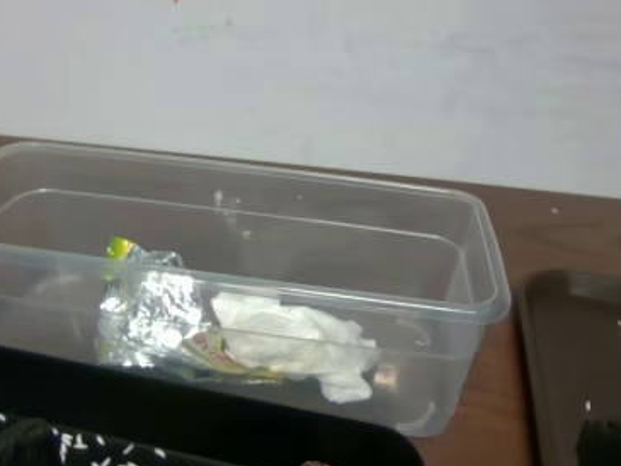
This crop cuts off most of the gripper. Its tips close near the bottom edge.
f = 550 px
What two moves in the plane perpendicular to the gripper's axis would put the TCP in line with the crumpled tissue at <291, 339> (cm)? left 2 / down 9
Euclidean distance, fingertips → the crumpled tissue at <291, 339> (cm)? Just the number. 19
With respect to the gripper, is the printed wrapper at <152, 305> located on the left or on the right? left
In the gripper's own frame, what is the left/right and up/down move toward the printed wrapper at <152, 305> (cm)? left 9 / down 8
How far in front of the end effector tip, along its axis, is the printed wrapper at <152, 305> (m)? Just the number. 0.17
